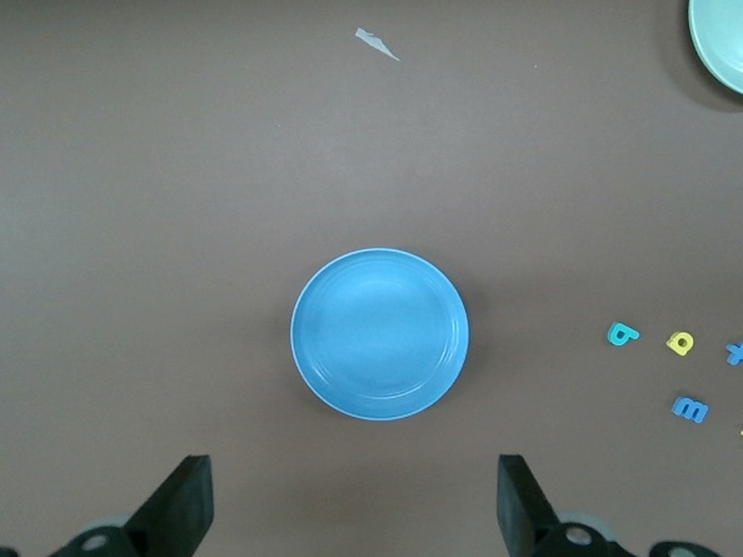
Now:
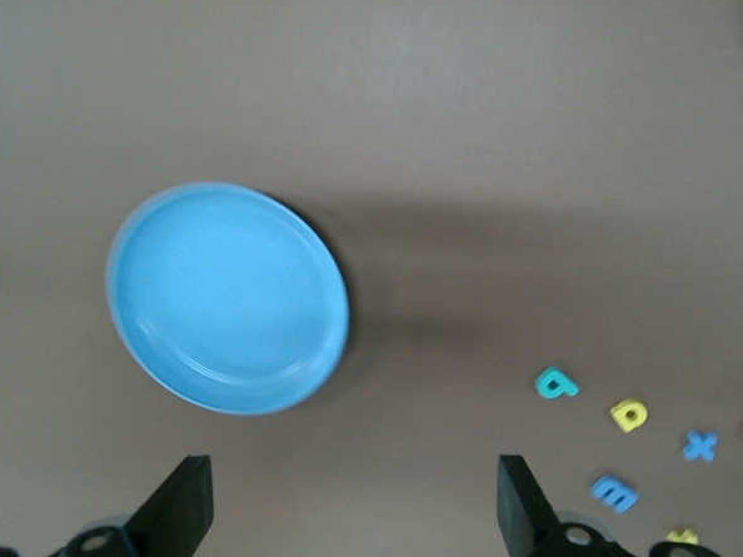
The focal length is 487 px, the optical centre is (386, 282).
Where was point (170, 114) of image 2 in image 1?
[311, 211]
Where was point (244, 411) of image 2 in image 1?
[403, 413]
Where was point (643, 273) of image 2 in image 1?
[657, 237]
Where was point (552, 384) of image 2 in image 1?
[619, 334]
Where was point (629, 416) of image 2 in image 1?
[681, 343]
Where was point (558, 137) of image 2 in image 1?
[574, 162]
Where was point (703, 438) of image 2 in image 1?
[739, 346]
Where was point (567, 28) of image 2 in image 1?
[560, 96]
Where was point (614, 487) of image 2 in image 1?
[689, 403]
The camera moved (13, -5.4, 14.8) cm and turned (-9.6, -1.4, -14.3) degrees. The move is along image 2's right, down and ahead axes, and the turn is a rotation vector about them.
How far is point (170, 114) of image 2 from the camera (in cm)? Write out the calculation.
In image 1: (311, 211)
Lens distortion: small
Without the rotation = (311, 211) rotated by (9.6, 1.4, 14.3) degrees = (351, 110)
Shift in x = 351 − 170 = 181 px
Pixels from centre = 351 − 386 = -35 px
Depth = (focal length × move right − pixels from centre × move ahead) ÷ shift = (487 × 13 − (-35) × 14.8) ÷ 181 = (6331 − (-518)) ÷ 181 = 6849 ÷ 181 = 37.8 cm
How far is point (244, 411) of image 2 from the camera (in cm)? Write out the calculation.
In image 1: (403, 413)
Lens distortion: small
Without the rotation = (403, 413) rotated by (9.6, 1.4, 14.3) degrees = (392, 331)
Shift in x = 392 − 244 = 148 px
Pixels from centre = 392 − 386 = 6 px
Depth = (focal length × move right − pixels from centre × move ahead) ÷ shift = (487 × 13 − 6 × 14.8) ÷ 148 = (6331 − 88.8) ÷ 148 = 6242.2 ÷ 148 = 42.2 cm
